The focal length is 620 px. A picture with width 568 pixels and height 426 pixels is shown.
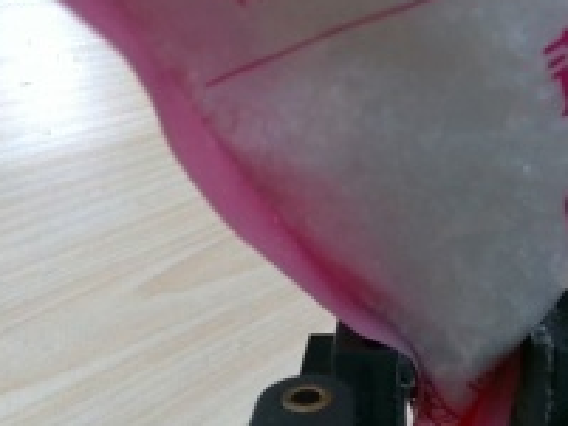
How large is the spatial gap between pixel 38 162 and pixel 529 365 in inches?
9.72

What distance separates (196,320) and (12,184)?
0.358 feet

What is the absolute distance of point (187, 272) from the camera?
223 mm

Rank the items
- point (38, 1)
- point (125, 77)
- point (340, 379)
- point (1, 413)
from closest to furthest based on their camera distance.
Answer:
1. point (340, 379)
2. point (1, 413)
3. point (125, 77)
4. point (38, 1)

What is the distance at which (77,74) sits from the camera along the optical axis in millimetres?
365

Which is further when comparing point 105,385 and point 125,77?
point 125,77

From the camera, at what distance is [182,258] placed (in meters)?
0.229

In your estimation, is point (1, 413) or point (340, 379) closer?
point (340, 379)

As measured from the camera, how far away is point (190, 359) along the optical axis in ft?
0.616

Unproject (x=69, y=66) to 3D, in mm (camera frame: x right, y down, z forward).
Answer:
(-116, -80, 374)

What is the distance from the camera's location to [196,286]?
216 mm

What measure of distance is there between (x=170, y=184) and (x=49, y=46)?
175 mm

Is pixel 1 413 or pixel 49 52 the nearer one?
pixel 1 413

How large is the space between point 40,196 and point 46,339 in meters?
0.082

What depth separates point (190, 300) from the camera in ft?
0.689

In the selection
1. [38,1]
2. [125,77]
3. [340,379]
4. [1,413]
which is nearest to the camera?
[340,379]

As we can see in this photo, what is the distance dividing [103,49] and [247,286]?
0.240m

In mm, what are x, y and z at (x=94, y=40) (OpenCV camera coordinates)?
(-113, -105, 413)

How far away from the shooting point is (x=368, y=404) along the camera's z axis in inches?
2.97

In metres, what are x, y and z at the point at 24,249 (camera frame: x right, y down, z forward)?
(-0.087, 0.013, 0.229)

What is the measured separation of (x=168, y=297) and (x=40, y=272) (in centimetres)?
4.3

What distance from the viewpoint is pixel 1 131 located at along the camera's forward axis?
0.303 metres

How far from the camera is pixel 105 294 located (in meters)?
0.211
